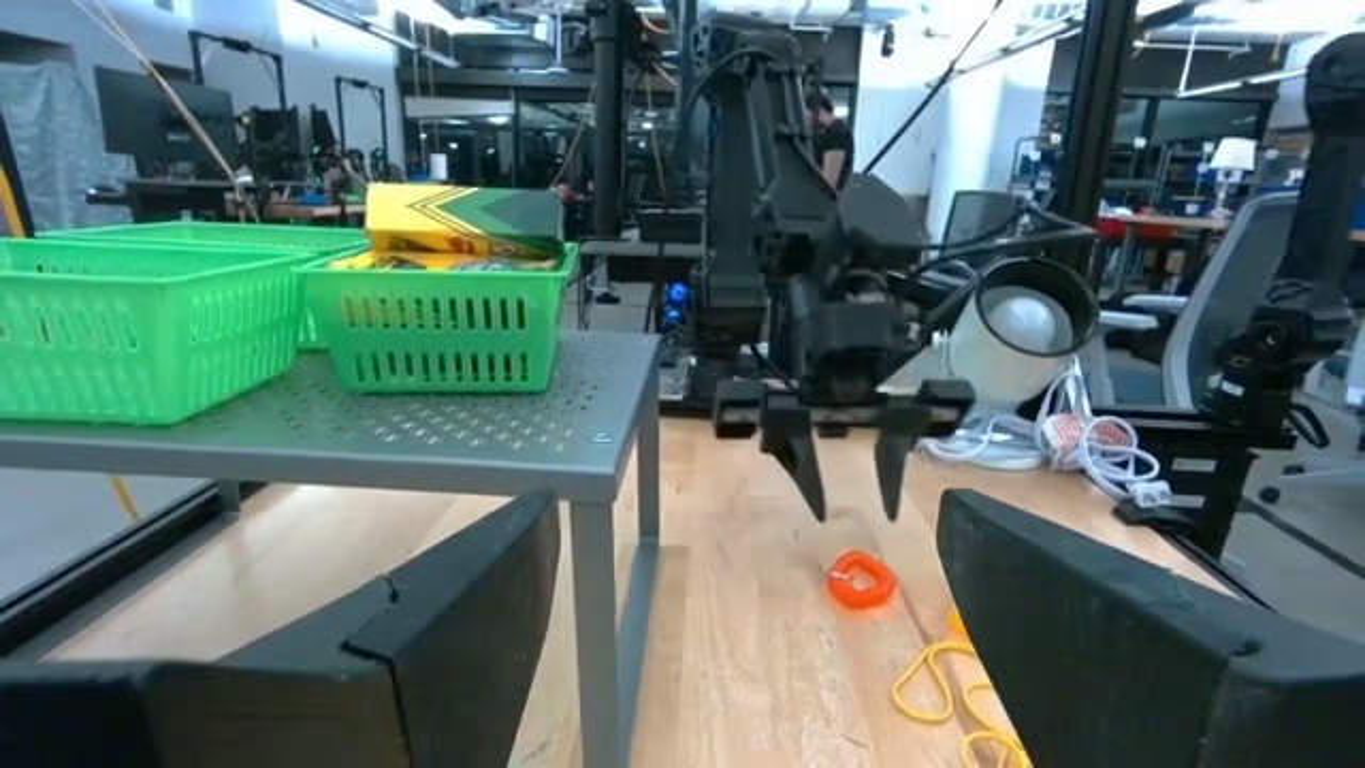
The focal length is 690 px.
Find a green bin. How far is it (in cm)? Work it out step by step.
Position in the image: (429, 331)
Opposite edges: (322, 332), (556, 318)
Size in the image = √((556 − 322)² + (332 − 318)²) = 234 px
True size ≈ 9.9 cm
Distance = focal length × true size / size in the image = 690 × 9.9 / 234 = 29.2 cm
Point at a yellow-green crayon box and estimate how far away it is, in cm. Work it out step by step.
Position in the image: (423, 216)
Opposite edges: (368, 215), (562, 225)
Size in the image = √((562 − 368)² + (225 − 215)²) = 194 px
True size ≈ 9.6 cm
Distance = focal length × true size / size in the image = 690 × 9.6 / 194 = 34.1 cm
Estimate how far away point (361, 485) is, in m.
0.244
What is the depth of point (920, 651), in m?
0.394
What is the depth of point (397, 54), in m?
4.477
